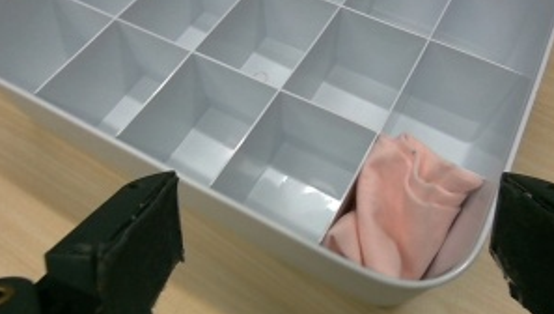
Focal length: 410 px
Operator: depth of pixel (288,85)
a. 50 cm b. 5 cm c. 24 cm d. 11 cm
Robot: c. 24 cm
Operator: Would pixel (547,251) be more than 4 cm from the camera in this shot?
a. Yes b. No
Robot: a. Yes
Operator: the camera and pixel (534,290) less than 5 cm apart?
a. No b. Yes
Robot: a. No
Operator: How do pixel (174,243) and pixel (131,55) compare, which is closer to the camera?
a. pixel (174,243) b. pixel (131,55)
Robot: a. pixel (174,243)
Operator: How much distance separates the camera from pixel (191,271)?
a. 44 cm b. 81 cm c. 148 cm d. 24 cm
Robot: d. 24 cm
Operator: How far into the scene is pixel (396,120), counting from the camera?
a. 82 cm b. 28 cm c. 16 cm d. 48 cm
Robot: b. 28 cm
